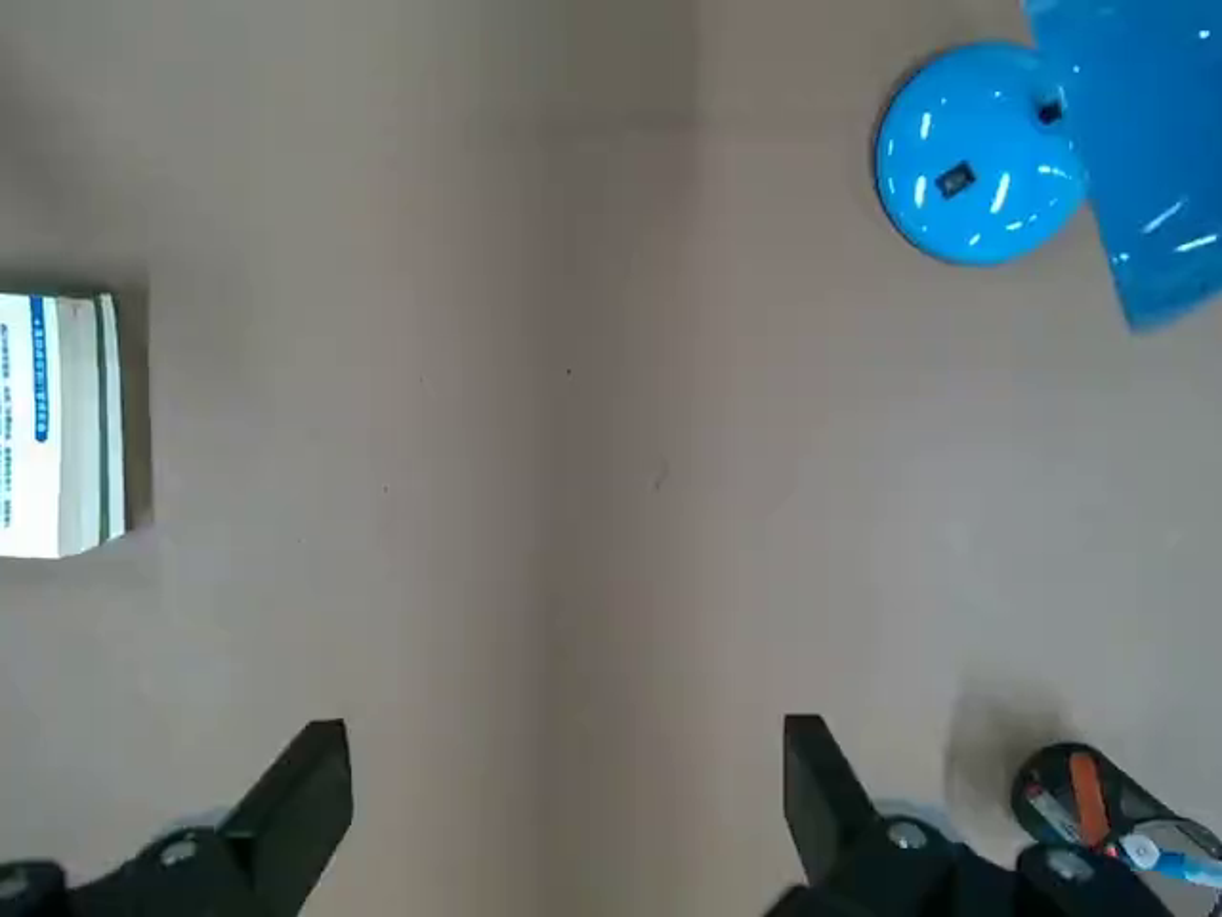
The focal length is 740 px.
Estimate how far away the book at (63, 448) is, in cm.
47.7
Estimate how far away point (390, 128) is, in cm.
48.9
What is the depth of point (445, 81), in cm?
48.4
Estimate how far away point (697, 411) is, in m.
0.513
